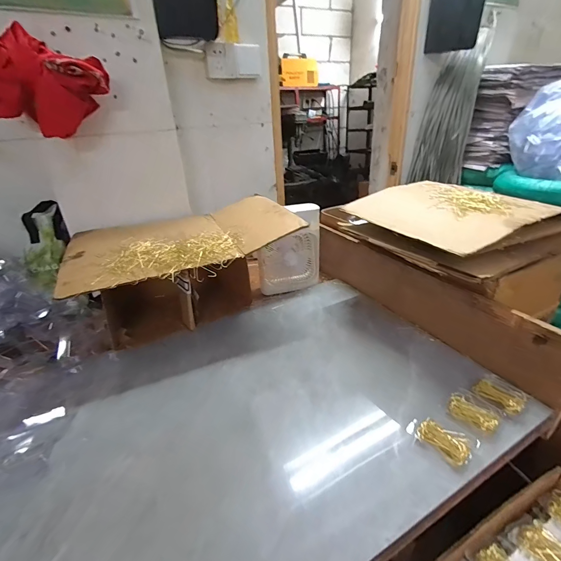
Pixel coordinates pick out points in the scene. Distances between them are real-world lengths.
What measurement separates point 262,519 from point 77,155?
0.93 meters

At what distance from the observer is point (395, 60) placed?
4.725ft

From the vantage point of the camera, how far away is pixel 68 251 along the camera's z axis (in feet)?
2.53

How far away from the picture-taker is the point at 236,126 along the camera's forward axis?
114.2cm

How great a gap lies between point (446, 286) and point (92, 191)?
3.232ft

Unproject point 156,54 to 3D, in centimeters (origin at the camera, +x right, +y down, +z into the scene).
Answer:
(-32.4, -59.1, 82.1)

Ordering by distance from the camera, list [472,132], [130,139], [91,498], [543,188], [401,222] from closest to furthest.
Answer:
[91,498]
[401,222]
[130,139]
[543,188]
[472,132]

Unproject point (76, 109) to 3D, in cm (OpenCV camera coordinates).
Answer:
(-47.5, -39.9, 73.0)

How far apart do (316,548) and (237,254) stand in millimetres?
523

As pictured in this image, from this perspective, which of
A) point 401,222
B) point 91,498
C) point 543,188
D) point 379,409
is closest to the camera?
point 91,498

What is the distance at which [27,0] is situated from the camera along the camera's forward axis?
2.195 ft

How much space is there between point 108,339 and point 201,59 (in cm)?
87.5

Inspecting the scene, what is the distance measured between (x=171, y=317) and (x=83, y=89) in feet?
1.96

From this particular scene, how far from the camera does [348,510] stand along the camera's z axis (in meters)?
0.43

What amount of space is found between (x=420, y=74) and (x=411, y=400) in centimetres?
149.8

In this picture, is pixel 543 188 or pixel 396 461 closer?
pixel 396 461

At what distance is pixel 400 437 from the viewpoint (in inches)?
20.27

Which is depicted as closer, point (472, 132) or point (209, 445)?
point (209, 445)

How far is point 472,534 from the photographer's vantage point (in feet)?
1.52

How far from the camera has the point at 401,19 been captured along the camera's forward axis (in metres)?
1.35

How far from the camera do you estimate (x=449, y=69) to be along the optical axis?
1430 mm

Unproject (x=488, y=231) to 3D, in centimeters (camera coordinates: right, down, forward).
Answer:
(39.4, -9.4, 59.6)

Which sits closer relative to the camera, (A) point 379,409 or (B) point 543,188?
(A) point 379,409
